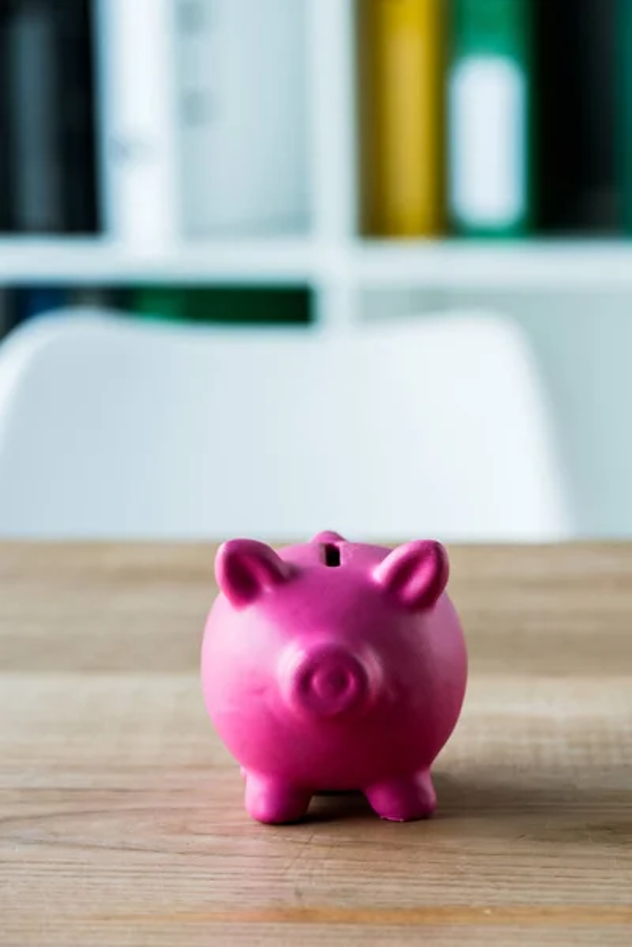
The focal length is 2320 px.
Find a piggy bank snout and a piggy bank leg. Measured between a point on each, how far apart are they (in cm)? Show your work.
Piggy bank snout: pixel (329, 681), depth ≈ 71.5 cm
Piggy bank leg: pixel (403, 797), depth ≈ 73.8 cm
Offset across the image ≈ 4.6 cm
Depth offset = 73.8 − 71.5 = 2.3 cm
Straight-line distance = √(offset across the image² + depth offset²) = √(4.6² + 2.3²) = 5.1 cm
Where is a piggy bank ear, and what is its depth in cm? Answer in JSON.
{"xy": [248, 570], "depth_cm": 73.5}
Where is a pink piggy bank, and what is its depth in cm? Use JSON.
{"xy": [335, 671], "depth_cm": 71.5}
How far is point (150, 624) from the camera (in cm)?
96.6
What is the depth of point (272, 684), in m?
0.726
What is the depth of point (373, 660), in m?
0.721
